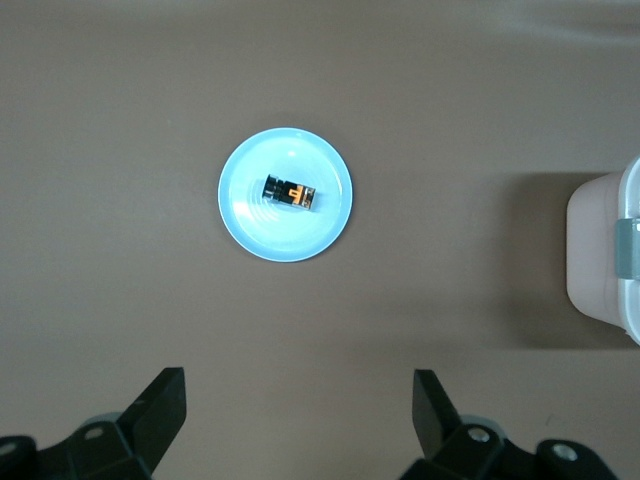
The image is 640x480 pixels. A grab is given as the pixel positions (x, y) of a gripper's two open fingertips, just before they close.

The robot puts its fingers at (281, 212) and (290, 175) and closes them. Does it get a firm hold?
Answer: Yes

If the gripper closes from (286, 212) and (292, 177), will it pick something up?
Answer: Yes

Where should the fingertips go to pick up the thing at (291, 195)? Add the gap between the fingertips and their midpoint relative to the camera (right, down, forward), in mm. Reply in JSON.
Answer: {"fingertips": [[285, 212], [295, 178]], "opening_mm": 50, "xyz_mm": [-46, -69, 546]}

